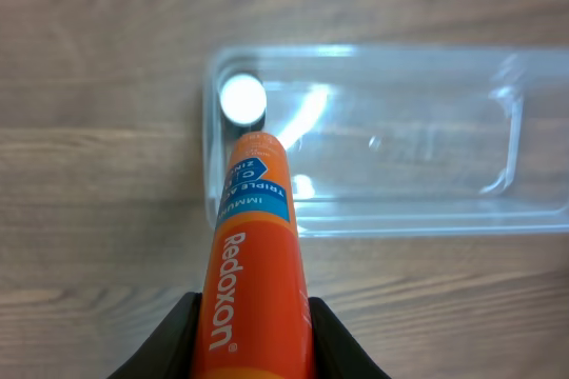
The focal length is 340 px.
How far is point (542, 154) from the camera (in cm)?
35.2
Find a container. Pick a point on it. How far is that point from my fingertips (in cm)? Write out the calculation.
Where the fingertips would meet: pixel (249, 311), depth ≈ 9.5 cm
Container: pixel (430, 135), depth ≈ 34.2 cm
Ahead = object depth - fingertip depth = 34.2 - 9.5 = 24.7 cm
Right of the fingertips ≈ 17.9 cm
Down from the fingertips ≈ -9.0 cm
Distance = sqrt(ahead^2 + right^2 + down^2) = sqrt(24.7^2 + 17.9^2 + (-9.0)^2) = 31.8 cm
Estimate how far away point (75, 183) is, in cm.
32.8
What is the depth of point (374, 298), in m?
0.36
